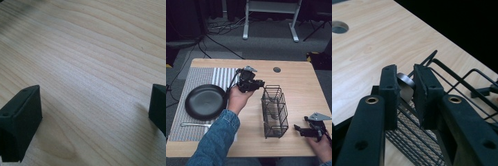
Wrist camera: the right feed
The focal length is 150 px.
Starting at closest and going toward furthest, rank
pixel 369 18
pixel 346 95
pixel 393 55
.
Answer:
pixel 346 95
pixel 393 55
pixel 369 18

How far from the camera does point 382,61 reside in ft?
1.105

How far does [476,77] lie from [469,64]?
4.4 centimetres

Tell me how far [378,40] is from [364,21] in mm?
78

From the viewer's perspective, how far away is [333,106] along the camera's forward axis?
23.9cm

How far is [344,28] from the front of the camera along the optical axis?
35.3 centimetres

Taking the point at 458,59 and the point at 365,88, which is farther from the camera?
the point at 458,59

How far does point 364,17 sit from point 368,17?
12mm

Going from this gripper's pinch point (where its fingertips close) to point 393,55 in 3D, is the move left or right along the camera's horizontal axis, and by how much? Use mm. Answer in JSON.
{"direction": "left", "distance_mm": 44}

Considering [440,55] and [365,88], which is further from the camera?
[440,55]

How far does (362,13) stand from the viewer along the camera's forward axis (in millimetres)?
413

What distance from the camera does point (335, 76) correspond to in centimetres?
27.1

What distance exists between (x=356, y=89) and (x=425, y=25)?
329mm

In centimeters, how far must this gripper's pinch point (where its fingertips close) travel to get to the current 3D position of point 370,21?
36.2

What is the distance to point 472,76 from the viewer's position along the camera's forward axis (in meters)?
0.428

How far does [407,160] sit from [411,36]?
1.055ft

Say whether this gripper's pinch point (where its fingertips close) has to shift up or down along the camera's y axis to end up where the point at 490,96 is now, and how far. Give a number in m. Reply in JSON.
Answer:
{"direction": "down", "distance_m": 0.038}

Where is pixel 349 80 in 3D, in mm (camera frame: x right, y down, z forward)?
(-129, -6, 279)

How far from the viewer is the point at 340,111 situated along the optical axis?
239 millimetres

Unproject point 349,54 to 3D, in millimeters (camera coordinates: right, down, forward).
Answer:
(-143, -63, 314)

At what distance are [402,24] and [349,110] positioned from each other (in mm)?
313

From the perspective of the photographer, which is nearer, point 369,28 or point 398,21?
point 369,28

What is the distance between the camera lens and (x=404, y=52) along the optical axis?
1.254 ft

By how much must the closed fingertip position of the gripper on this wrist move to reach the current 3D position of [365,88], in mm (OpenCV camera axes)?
(-87, 15, 175)

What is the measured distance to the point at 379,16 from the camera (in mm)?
436

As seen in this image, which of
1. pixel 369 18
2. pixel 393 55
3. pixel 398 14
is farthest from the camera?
pixel 398 14

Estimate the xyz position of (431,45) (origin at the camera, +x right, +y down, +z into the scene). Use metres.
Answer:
(0.045, -0.106, 0.439)
